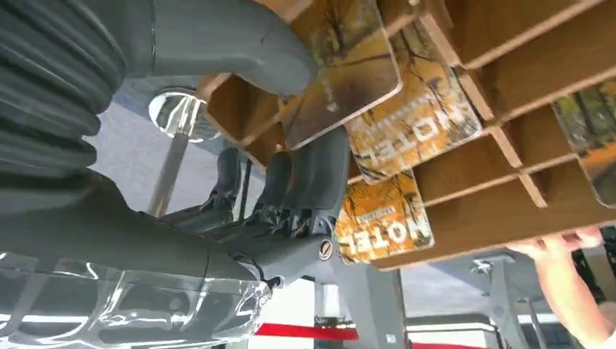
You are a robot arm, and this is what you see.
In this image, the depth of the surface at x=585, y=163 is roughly 11.1 cm.
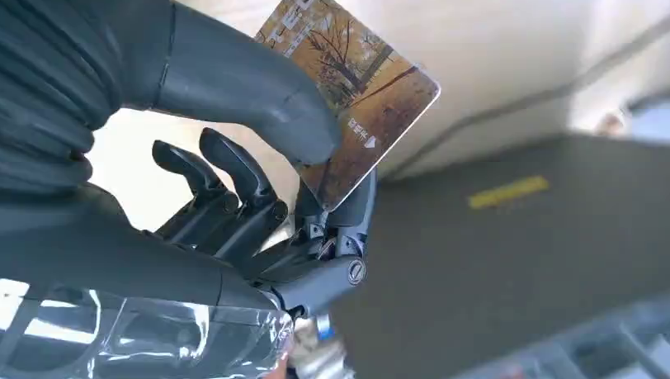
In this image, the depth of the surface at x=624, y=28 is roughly 37.6 cm.
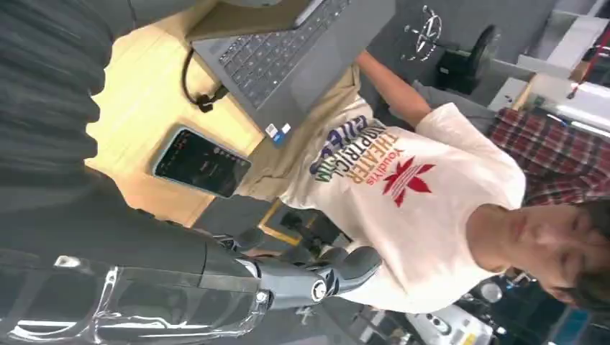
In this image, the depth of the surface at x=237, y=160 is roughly 49.8 cm.
